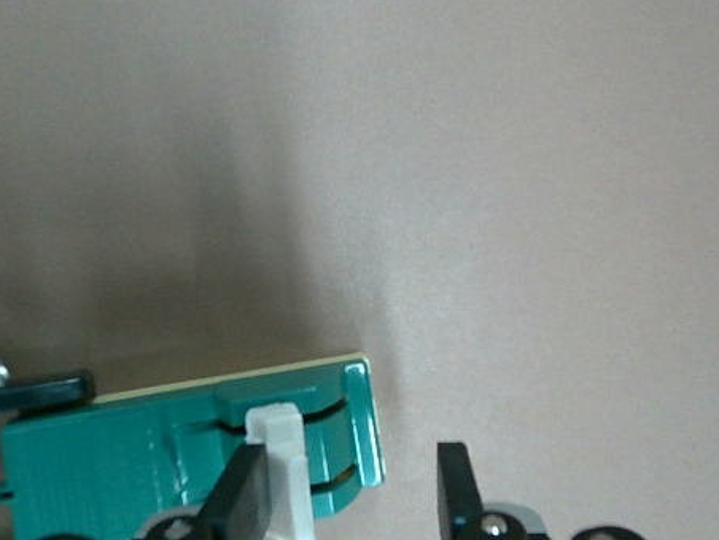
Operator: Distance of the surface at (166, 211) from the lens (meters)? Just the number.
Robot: 0.232
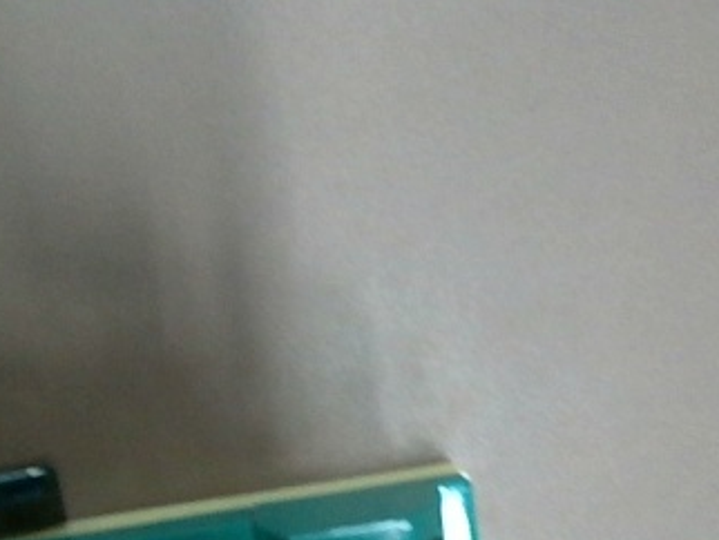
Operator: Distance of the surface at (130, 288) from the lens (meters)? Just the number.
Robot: 0.219
